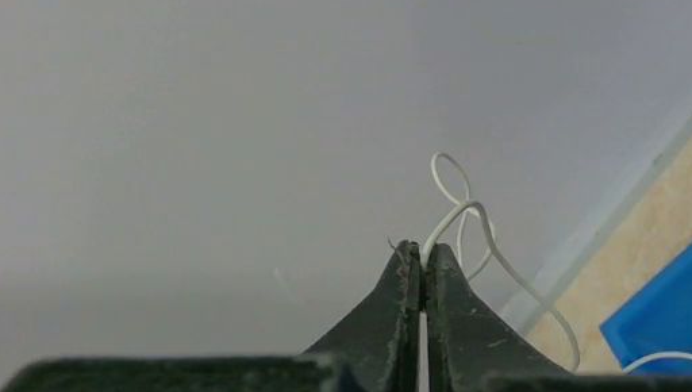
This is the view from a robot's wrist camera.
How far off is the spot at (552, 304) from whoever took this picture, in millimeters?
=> 574 millimeters
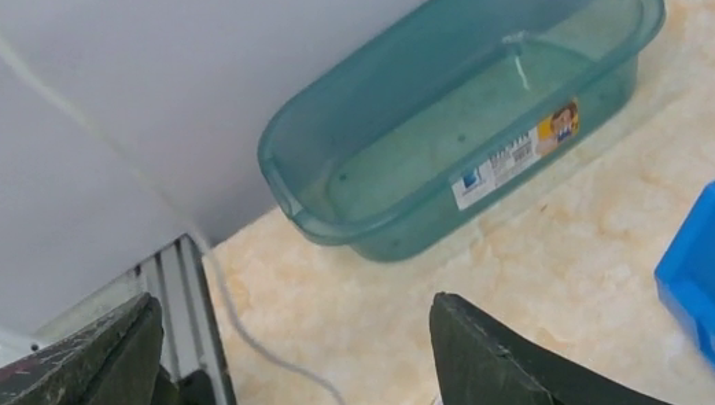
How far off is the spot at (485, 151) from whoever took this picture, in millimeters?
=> 478 millimeters
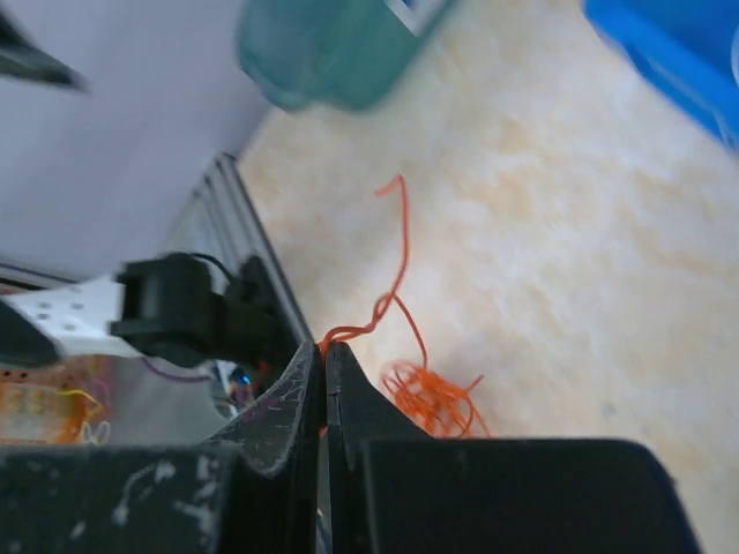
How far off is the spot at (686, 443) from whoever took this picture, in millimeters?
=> 256 millimeters
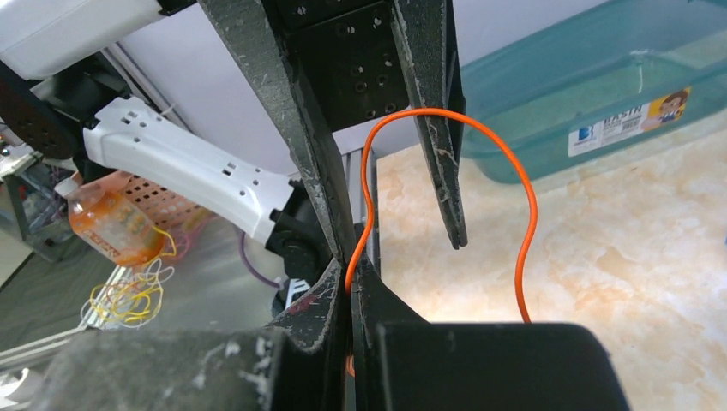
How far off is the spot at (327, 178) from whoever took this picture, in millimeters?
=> 125 millimeters
